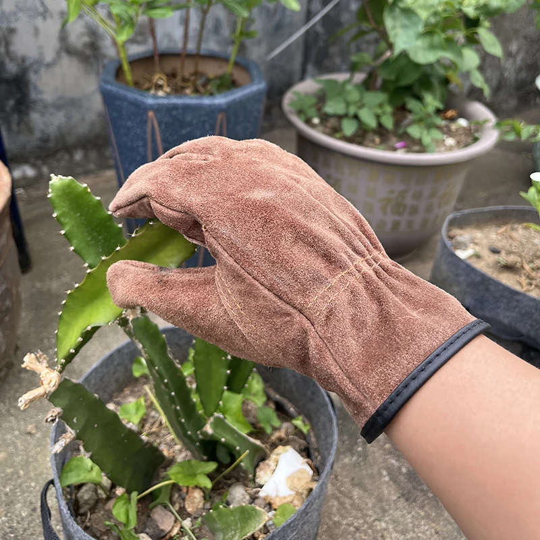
lens-to-glove cuff near (419, 379) distance - 0.45 m
depth of the brown leather glove near (288, 275) - 0.46 m
viewer distance to point (490, 402) - 0.44 m
depth to point (497, 455) - 0.44 m
depth at point (194, 282) - 0.48 m
